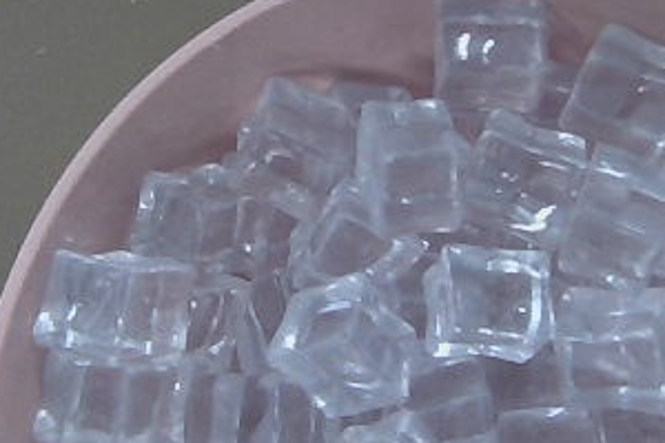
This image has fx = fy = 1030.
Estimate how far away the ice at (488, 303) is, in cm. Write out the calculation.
Physical size ≈ 2.7 cm
Edges: (426, 303), (550, 303)
Apparent size = 550 - 426 = 124 px
Distance = focal length * physical size / apparent size = 1030 * 2.7 / 124 = 22.4 cm
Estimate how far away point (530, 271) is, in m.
0.226
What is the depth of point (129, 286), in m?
0.217
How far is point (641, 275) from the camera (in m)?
0.224
